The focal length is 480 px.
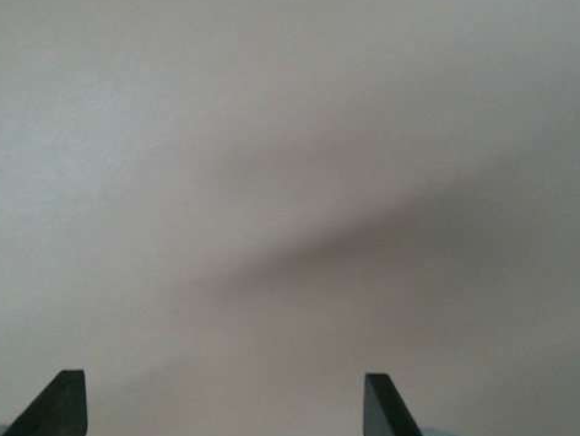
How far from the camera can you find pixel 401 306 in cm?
30.8

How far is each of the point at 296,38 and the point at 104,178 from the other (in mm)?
142

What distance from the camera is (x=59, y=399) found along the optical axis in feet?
0.416

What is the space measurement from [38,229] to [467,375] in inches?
11.49

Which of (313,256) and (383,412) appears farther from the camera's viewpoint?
(313,256)

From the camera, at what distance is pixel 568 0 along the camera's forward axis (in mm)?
280

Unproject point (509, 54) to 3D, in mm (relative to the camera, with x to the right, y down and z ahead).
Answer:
(129, -96, 284)

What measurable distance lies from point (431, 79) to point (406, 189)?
0.067 meters

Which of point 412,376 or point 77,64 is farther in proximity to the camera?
point 412,376

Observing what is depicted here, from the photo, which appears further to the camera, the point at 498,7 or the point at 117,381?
the point at 117,381

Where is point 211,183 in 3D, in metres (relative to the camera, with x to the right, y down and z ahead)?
(-0.048, -0.021, 0.287)

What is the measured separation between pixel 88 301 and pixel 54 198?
0.069 meters

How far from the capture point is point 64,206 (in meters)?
0.284

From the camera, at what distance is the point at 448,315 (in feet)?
1.021

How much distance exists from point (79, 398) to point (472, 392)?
26.5cm

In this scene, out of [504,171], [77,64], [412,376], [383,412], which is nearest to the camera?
[383,412]

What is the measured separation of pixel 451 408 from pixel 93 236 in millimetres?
259

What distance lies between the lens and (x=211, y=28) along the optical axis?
0.271 m

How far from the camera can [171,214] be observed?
0.289 metres

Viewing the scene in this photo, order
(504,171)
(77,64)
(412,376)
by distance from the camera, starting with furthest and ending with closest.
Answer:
(412,376) > (504,171) > (77,64)

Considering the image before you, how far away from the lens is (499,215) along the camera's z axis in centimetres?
30.1

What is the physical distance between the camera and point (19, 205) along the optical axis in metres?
0.283

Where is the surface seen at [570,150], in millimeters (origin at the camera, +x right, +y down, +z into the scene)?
(170, -41, 296)
